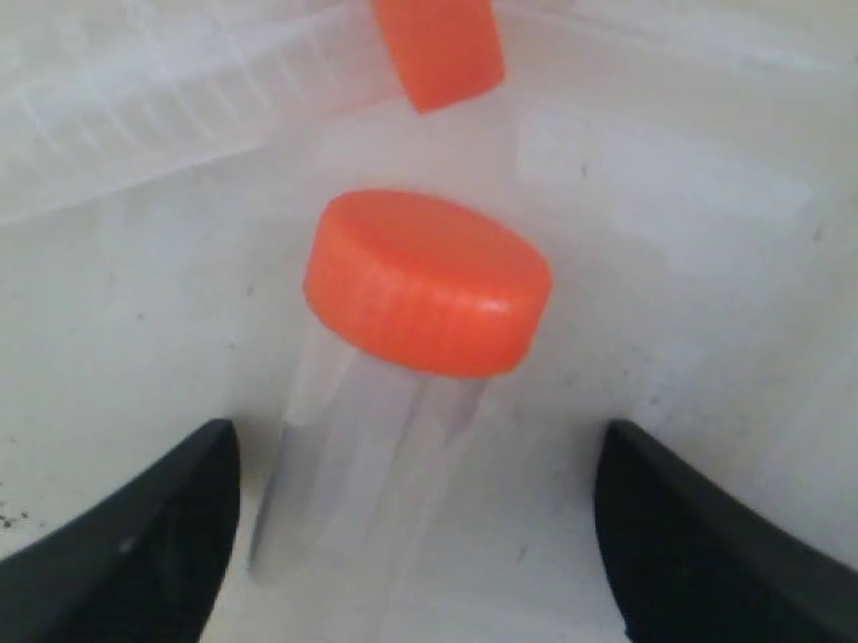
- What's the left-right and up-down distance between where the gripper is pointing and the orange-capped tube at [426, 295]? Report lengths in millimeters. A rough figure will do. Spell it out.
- zero millimetres right; forty-two millimetres up
